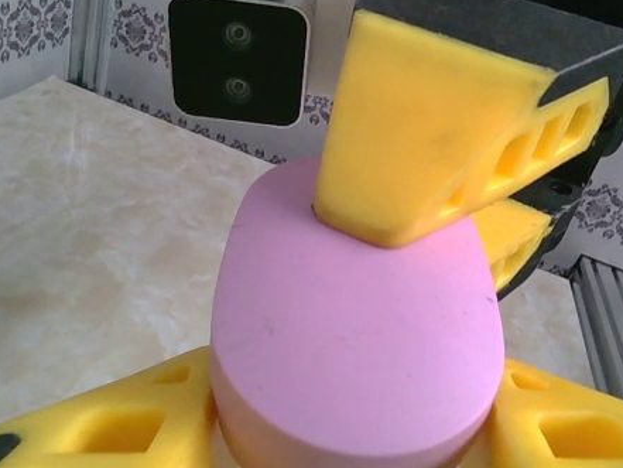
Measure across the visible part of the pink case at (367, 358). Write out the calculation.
True size ≈ 3.7 cm
Edge pixels: (214, 299), (490, 407)
Size in the image = √((490 − 214)² + (407 − 299)²) = 296 px
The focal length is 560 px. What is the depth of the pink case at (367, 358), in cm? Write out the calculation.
Distance = focal length × true size / size in the image = 560 × 3.7 / 296 = 7.0 cm
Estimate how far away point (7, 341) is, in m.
0.380
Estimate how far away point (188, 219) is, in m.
0.555
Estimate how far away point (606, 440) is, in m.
0.069
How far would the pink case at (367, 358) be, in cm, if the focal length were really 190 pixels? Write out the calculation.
Distance = focal length × true size / size in the image = 190 × 3.7 / 296 = 2.4 cm
